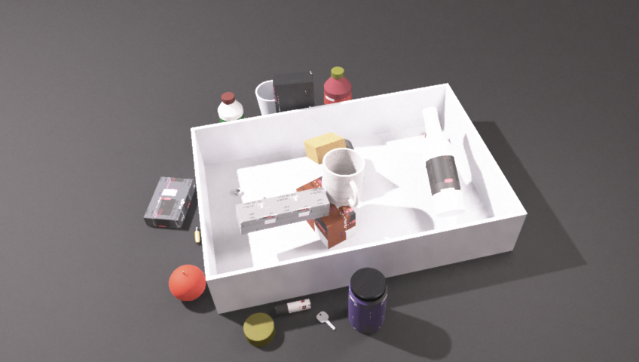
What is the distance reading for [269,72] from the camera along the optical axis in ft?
5.053

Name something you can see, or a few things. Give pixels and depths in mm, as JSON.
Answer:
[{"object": "bottle", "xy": [441, 169], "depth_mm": 1115}, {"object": "battery", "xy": [292, 307], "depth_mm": 1034}, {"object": "cylinder", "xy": [259, 329], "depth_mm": 999}, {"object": "jar", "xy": [367, 299], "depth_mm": 924}]

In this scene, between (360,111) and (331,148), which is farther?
(360,111)

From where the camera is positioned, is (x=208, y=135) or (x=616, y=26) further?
(x=616, y=26)

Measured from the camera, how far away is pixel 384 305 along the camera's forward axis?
3.175 feet

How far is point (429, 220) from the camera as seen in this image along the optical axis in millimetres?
1175

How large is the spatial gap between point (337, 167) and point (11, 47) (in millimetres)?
1164

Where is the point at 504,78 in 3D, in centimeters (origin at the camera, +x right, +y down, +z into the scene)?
(49.8, -27.5, 148.7)

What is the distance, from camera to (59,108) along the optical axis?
1.470 metres

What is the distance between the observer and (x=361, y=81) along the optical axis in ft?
4.919

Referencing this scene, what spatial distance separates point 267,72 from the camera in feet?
5.061

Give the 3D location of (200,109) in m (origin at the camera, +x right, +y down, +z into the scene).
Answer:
(-0.313, -0.186, 1.446)

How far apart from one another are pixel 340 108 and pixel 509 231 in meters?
0.461

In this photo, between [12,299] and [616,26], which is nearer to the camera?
[12,299]

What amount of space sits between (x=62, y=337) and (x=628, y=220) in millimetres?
1153

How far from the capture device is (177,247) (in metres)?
1.155

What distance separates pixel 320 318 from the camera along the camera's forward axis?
103.2 cm

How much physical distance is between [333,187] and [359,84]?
1.636 ft
